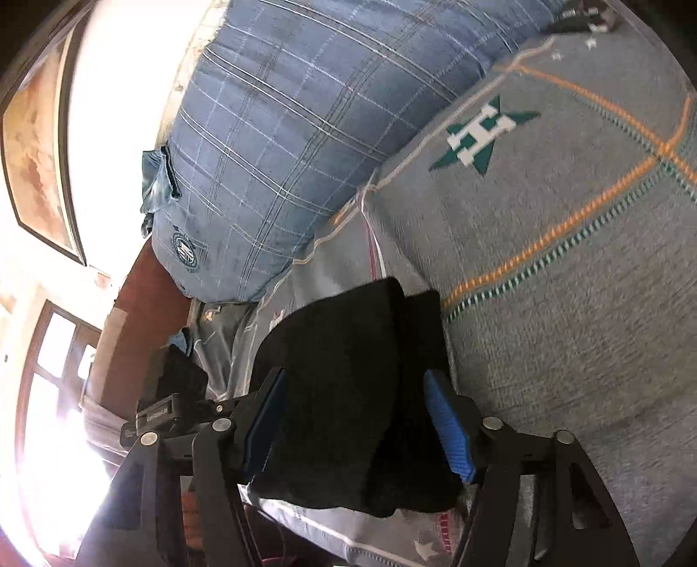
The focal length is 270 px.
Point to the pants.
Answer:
(349,393)

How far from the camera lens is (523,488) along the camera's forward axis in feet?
0.25

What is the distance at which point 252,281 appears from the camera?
2.176 feet

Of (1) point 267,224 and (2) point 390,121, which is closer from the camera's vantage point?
(2) point 390,121

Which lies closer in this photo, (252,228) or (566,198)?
(566,198)

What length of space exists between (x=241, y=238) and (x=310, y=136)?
0.993 ft

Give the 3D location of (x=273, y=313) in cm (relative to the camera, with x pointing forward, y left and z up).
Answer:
(48.2, 15.1, -2.6)

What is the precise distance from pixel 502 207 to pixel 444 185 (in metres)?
0.07

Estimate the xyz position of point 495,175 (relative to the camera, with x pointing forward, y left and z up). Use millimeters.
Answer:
(147, -94, 83)

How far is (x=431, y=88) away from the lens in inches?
10.79

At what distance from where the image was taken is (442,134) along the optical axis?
0.729 feet

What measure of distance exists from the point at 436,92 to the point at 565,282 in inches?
13.17

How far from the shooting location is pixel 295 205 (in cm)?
47.7

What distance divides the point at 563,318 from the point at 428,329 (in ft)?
0.25

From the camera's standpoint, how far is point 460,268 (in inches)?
5.96

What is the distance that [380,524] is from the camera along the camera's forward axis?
0.425 ft

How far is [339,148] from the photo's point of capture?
378 millimetres
